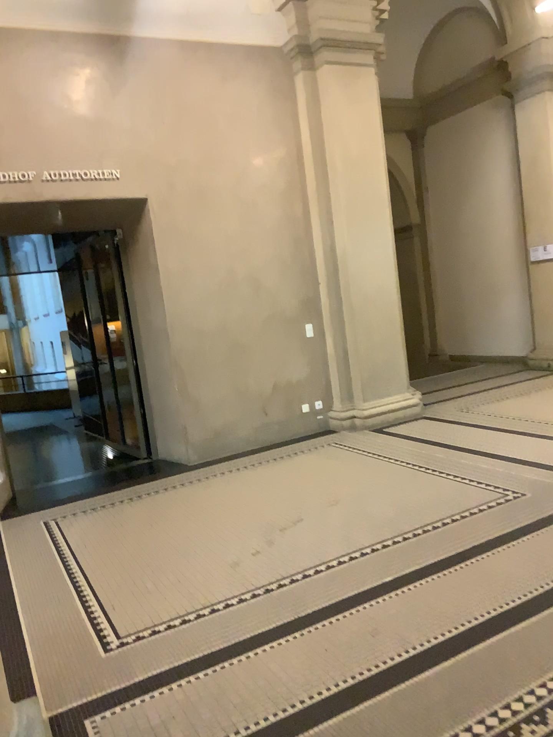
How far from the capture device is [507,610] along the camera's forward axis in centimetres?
283

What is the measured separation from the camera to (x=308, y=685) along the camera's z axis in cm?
245

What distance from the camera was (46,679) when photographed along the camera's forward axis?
8.95 ft

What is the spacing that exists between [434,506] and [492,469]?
858 millimetres

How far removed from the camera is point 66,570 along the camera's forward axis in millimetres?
3955

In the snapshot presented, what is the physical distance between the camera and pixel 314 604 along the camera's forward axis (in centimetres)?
312

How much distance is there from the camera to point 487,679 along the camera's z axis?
234 centimetres

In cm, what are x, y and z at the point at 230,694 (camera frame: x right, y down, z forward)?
(-18, 134, 246)

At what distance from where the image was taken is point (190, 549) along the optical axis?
13.3ft

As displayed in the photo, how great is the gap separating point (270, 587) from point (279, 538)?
691 millimetres

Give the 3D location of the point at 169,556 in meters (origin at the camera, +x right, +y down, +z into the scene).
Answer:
(-0.69, 1.28, 4.00)

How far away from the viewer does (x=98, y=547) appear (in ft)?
14.1

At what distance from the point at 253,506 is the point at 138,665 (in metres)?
2.06

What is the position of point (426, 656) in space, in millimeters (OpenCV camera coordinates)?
(627, 1230, 2541)

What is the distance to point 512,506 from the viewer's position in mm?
4062
